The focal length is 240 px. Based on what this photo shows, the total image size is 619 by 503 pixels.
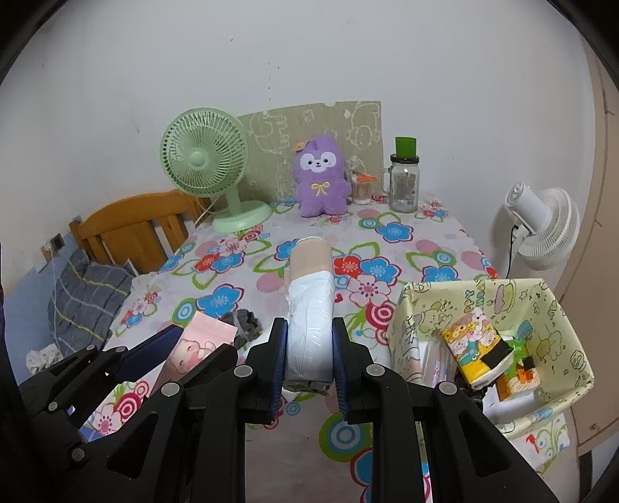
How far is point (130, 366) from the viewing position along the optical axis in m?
0.101

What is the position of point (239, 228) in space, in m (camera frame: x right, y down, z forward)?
(-0.174, -0.094, 0.586)

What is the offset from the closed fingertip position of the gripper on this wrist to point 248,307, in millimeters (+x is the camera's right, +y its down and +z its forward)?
(-92, 29, 230)

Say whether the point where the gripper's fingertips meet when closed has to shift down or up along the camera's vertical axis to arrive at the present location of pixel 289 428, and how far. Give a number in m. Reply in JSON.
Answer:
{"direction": "down", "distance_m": 0.131}

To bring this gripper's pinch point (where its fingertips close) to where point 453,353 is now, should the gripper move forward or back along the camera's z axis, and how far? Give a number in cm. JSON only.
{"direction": "forward", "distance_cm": 5.7}

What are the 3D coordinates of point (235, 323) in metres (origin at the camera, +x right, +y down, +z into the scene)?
(-0.092, 0.074, 0.288)

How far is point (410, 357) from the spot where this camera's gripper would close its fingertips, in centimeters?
8.5

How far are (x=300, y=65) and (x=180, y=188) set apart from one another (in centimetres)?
45.1

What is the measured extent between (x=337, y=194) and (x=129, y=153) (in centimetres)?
76.8

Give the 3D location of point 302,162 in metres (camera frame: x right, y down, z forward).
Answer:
(-0.012, -0.262, 0.569)

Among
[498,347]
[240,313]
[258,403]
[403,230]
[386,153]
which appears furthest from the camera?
[386,153]

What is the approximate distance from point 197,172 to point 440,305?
504 mm

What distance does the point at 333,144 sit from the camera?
57.6cm

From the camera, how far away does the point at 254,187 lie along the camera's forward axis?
2.299ft

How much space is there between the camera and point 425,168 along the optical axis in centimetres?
60.4

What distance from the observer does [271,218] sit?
0.621 metres

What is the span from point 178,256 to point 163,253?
0.449 metres

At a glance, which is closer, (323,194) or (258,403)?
(258,403)

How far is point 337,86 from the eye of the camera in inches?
19.75

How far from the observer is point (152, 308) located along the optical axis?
382 millimetres

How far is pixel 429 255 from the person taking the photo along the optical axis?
0.402 m

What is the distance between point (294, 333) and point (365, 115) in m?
0.640

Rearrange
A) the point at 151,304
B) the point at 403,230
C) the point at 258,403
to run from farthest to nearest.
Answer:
the point at 403,230 → the point at 151,304 → the point at 258,403

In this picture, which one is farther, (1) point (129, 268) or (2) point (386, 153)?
(1) point (129, 268)

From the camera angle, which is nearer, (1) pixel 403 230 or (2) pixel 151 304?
(2) pixel 151 304

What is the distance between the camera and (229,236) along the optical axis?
0.562m

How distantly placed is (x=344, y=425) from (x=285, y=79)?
0.735 meters
